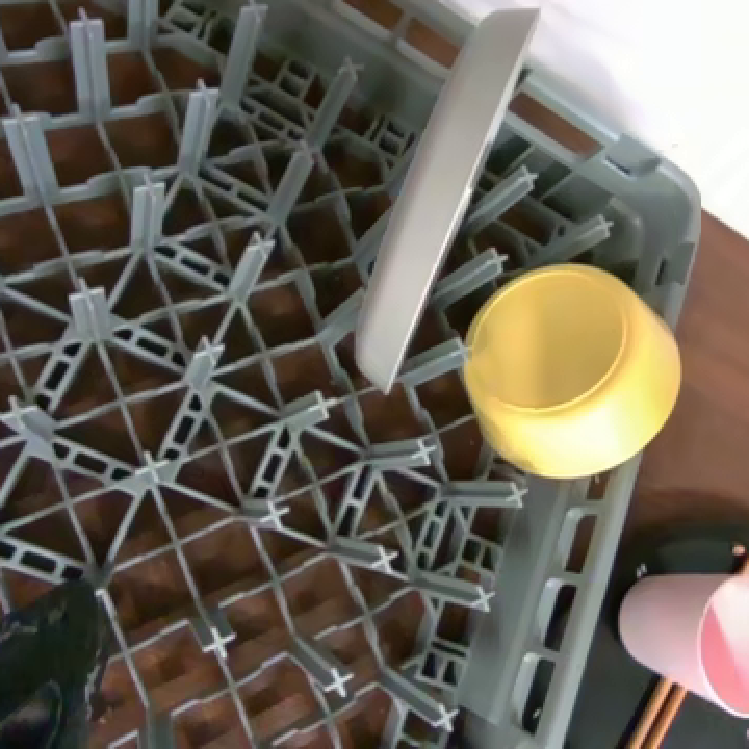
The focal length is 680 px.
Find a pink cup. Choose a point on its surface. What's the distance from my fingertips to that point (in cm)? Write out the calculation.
Where the fingertips would meet: pixel (429, 614), depth: about 9.5 cm
Pink cup: pixel (687, 612), depth: about 37.4 cm
Forward = object depth - fingertip depth = 37.4 - 9.5 = 27.9 cm
Right of the fingertips: about 14.1 cm
Down from the fingertips: about 9.8 cm
Straight-line distance = sqrt(forward^2 + right^2 + down^2) = sqrt(27.9^2 + 14.1^2 + 9.8^2) = 32.8 cm
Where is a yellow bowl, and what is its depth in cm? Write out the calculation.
Location: (571, 371)
Edges: (492, 298), (642, 448)
Apparent span = sqrt((642 - 492)^2 + (448 - 298)^2) = 212 px
Physical span: about 11.4 cm
Distance = focal length * physical span / apparent span = 680 * 11.4 / 212 = 36.6 cm
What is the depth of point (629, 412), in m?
0.34
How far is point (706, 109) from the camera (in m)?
0.46
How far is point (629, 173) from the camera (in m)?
0.41
